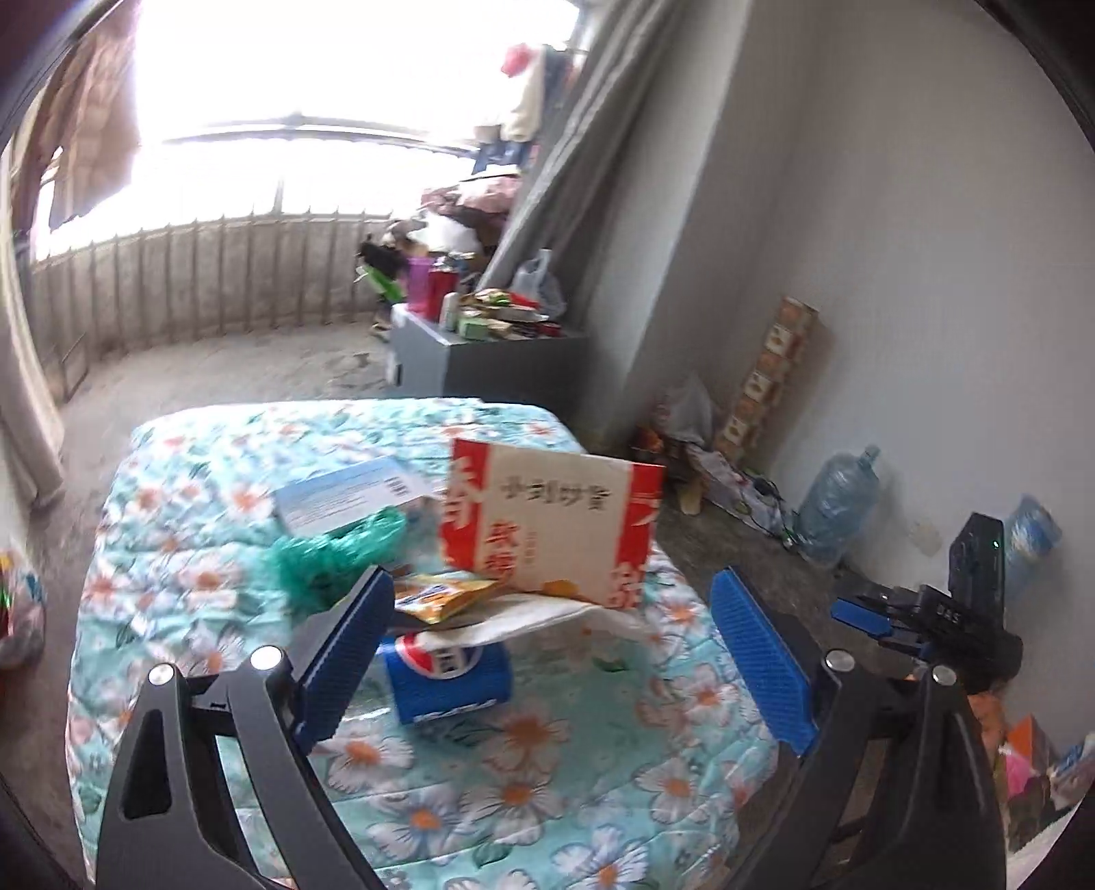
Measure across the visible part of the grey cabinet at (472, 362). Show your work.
Physical size ≈ 66.0 cm
Endpoints: (389, 350), (582, 379)
Apparent size = √((582 - 389)² + (379 - 350)²) = 195 px
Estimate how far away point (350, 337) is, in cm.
190.1
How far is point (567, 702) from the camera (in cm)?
28.9
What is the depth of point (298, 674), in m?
0.066
